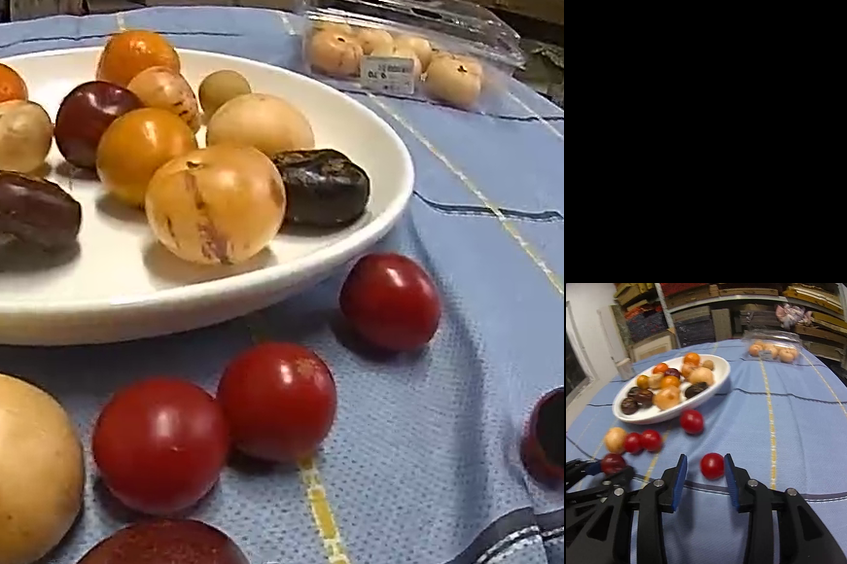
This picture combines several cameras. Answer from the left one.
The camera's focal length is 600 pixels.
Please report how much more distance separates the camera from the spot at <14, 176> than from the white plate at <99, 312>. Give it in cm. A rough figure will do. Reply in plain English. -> The spot at <14, 176> sits 4 centimetres further back.
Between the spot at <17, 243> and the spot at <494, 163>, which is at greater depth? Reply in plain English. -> It's the spot at <494, 163>.
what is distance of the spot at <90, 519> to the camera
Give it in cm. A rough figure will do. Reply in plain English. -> Depth: 13 centimetres.
